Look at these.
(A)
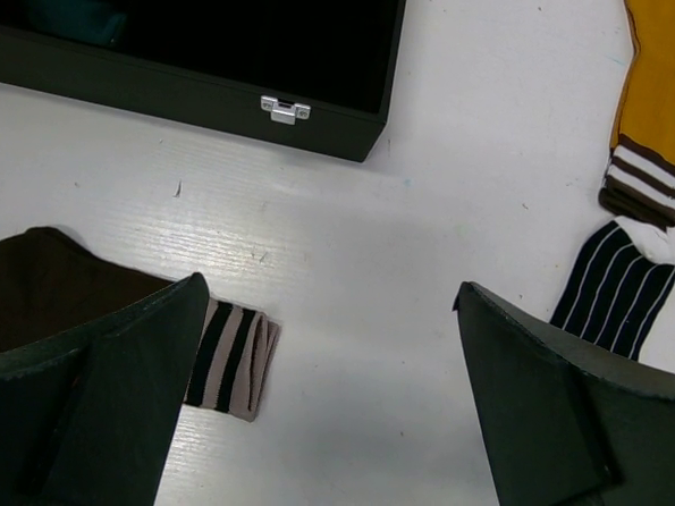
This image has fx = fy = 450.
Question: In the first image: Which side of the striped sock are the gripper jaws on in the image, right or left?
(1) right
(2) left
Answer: (2)

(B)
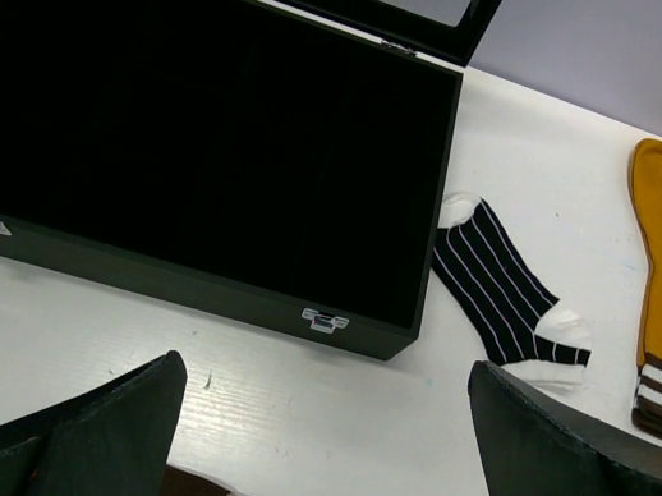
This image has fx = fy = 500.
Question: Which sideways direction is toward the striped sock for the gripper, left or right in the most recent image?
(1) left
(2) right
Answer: (2)

